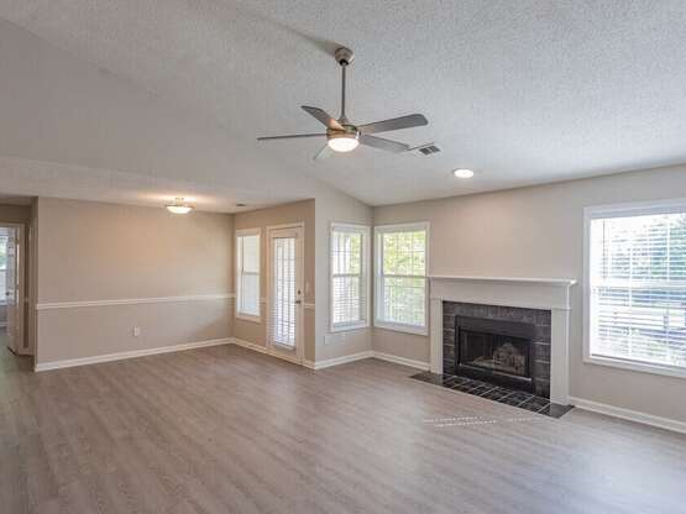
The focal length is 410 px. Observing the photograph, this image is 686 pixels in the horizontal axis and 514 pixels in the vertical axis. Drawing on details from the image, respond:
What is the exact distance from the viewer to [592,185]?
4.47 meters

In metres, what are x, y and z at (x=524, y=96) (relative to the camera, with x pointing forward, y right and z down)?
(3.23, 1.40, -1.24)

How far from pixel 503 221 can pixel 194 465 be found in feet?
14.1

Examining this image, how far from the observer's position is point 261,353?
6.67 meters

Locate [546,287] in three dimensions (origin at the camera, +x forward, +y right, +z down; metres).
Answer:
(4.69, 2.27, 0.34)

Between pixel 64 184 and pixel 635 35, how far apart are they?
5.47 metres

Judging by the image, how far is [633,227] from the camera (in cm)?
421

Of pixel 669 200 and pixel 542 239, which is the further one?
pixel 542 239

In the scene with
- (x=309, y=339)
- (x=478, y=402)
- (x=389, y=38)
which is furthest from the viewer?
(x=309, y=339)

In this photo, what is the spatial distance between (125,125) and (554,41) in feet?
12.5

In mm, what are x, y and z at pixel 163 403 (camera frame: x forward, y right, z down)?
(4301, -1933, 1577)

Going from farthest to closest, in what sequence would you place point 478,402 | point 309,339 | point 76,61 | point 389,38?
point 309,339 > point 478,402 > point 76,61 > point 389,38

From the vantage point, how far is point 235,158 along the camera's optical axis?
4.90 m

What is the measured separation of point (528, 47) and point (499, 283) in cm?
301

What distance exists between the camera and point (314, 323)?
5.83m

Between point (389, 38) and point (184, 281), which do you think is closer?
point (389, 38)

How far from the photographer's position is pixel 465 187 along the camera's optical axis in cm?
525

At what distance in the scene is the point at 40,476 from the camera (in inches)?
111

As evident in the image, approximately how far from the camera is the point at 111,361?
5.97 m

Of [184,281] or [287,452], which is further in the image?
[184,281]

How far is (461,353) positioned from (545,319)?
1.21 m

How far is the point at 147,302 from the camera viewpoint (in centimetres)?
647

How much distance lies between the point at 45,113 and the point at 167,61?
49.1 inches
